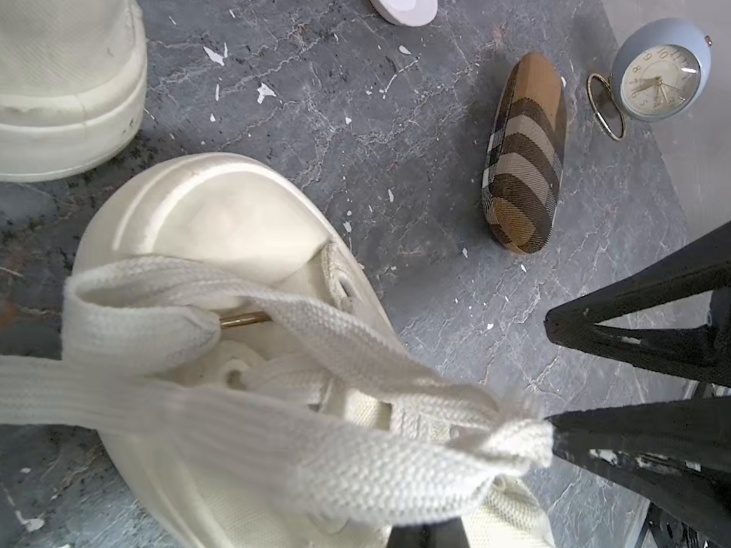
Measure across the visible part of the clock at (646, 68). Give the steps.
Actual size ~ 8.5 cm
Opposite edges: (627, 39), (676, 113)
Apparent size = sqrt((676 - 627)**2 + (113 - 39)**2) = 89 px
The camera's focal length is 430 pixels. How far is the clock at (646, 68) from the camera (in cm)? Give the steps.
Depth = focal length * actual size / apparent size = 430 * 8.5 / 89 = 41.1 cm
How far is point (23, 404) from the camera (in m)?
0.128
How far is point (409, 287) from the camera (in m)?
0.241
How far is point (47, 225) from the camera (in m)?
0.146
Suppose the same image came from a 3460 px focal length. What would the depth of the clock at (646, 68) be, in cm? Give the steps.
Depth = focal length * actual size / apparent size = 3460 * 8.5 / 89 = 330.4 cm
